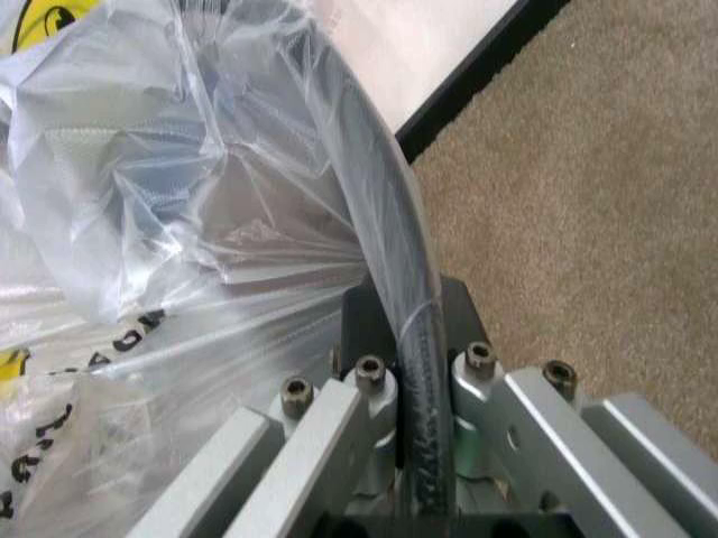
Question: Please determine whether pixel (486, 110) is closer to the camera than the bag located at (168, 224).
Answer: No.

